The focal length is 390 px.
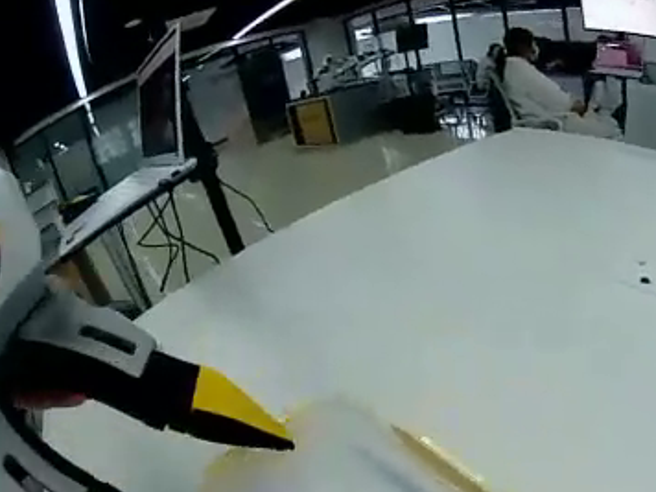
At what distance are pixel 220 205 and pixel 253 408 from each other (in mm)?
725

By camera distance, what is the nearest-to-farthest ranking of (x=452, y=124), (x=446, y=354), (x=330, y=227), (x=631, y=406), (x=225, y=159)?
(x=631, y=406)
(x=446, y=354)
(x=330, y=227)
(x=452, y=124)
(x=225, y=159)

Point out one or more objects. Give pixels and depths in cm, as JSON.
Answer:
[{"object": "container", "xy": [367, 483], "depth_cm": 20.8}]

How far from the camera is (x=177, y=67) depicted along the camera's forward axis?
54.0 centimetres

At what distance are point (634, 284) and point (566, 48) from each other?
440.8cm

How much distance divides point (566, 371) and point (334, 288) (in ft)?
0.834

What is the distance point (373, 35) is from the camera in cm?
522.1

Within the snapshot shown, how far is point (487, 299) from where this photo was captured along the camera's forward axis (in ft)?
1.087

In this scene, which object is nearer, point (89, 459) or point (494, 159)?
point (89, 459)

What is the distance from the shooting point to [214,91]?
528.7 cm

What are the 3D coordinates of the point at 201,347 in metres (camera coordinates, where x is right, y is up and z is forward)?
(-0.141, -0.104, 0.398)

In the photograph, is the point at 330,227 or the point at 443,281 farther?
the point at 330,227

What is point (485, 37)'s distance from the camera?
4.229m

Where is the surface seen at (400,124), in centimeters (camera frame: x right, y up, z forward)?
(81.6, 148.9, 448.4)

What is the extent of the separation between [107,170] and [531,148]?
5.617 meters

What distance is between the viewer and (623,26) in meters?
1.736

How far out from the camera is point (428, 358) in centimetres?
28.9

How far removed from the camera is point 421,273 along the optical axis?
39.8 cm
